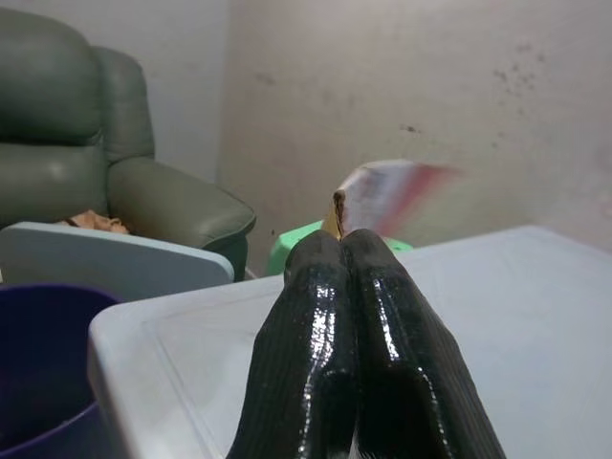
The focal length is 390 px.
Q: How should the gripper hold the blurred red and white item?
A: Gently, without crushing it.
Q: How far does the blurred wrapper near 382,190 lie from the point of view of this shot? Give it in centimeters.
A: The distance from the camera to the blurred wrapper near 382,190 is 13.0 cm.
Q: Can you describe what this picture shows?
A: Black gripper fingers reach over a white table near a blurred red and white item, with a green armchair, a dark blue bin and a marked, pale wall in the background.
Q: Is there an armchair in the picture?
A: Yes, there is.
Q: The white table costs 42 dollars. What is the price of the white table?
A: 42 dollars
